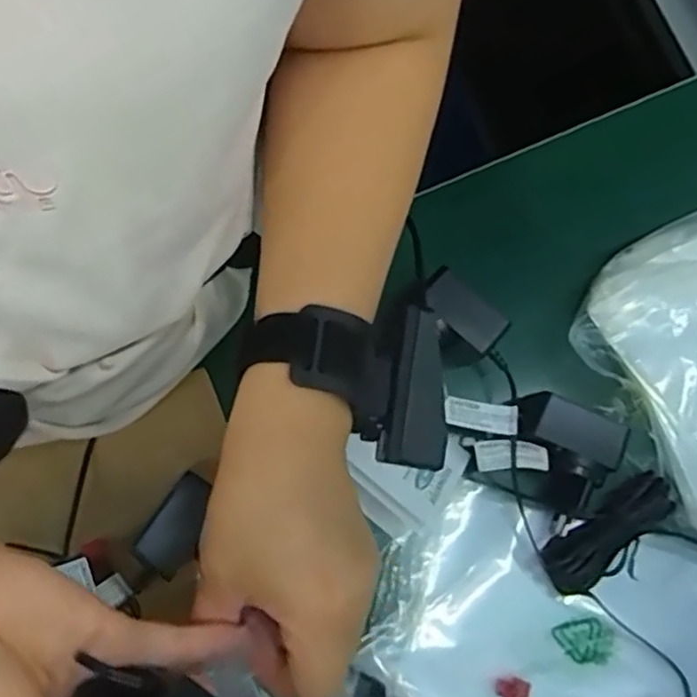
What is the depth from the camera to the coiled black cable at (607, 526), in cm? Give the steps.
Edges: (551, 582), (663, 477)
Actual size across the view ≈ 9.5 cm
Size in the image = sqrt((663 - 551)^2 + (582 - 477)^2) = 154 px
Focal length ≈ 680 px
Distance = focal length * actual size / size in the image = 680 * 9.5 / 154 = 41.9 cm
